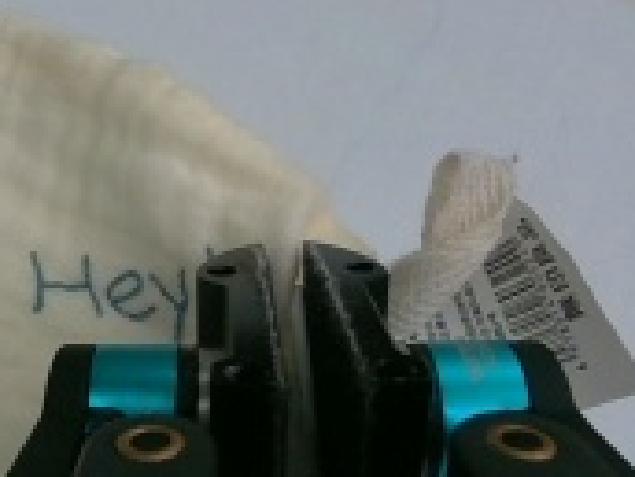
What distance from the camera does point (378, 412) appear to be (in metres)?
0.075

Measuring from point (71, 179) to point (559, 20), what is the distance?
5.81 inches

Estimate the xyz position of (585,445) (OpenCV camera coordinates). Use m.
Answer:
(0.022, 0.018, 0.071)

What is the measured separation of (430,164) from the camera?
177 millimetres

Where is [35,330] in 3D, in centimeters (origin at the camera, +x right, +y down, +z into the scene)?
(-4.5, 1.5, 12.2)

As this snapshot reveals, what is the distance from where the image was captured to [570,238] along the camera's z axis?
177 mm

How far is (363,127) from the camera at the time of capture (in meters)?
0.177

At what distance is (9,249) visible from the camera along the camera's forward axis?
13.2 cm

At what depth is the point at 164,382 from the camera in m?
0.079

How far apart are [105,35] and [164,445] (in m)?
0.124

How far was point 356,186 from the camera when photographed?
16.6 centimetres

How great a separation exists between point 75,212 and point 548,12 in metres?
0.149

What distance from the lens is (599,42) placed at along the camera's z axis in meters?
0.223

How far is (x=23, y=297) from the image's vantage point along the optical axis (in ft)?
0.416

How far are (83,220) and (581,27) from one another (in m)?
0.154

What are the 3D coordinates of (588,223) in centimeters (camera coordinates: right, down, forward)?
(5.6, -0.3, 18.1)

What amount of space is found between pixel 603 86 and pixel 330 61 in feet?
0.234
